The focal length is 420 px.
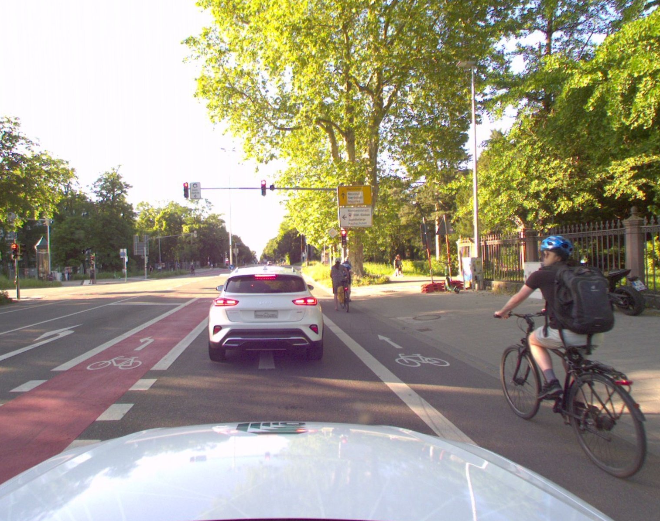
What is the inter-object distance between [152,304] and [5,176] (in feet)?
33.2

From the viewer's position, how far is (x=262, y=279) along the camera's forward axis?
6420 mm

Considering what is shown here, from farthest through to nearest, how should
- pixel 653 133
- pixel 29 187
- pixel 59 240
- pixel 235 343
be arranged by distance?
pixel 59 240, pixel 29 187, pixel 653 133, pixel 235 343

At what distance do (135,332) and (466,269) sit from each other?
12651 millimetres

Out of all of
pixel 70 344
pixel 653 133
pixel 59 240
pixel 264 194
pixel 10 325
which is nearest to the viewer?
pixel 70 344

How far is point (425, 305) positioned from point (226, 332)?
346 inches

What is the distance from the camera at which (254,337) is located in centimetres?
604

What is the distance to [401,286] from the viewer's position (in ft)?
71.4

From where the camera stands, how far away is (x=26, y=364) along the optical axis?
596 cm

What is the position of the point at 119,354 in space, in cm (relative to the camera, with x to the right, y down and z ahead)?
(-364, 161, 683)

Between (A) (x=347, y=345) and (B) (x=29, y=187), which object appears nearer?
(A) (x=347, y=345)

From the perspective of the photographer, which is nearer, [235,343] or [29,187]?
[235,343]

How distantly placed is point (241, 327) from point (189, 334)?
326cm

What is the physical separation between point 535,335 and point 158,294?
19676 mm

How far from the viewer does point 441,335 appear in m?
9.05

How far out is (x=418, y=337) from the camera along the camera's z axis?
8.97m

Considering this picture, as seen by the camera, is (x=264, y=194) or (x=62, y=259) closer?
(x=264, y=194)

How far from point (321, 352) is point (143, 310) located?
9.15 meters

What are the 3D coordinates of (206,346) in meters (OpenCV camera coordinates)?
(-2.30, 1.57, 7.54)

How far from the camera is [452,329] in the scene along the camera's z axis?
9.47 m

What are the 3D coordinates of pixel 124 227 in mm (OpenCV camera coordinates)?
(-31771, -5048, 60955)

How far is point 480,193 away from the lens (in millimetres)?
18886

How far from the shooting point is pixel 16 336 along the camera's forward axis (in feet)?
27.4
